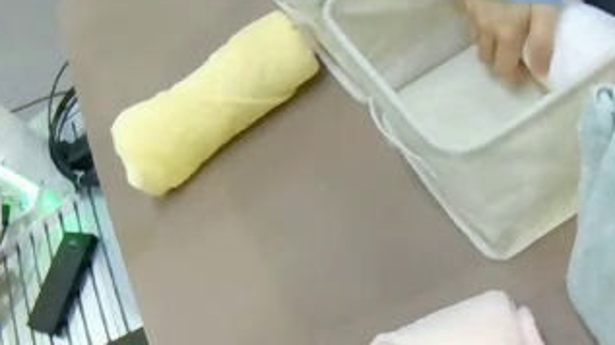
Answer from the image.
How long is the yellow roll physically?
0.218 m
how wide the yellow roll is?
0.074 m
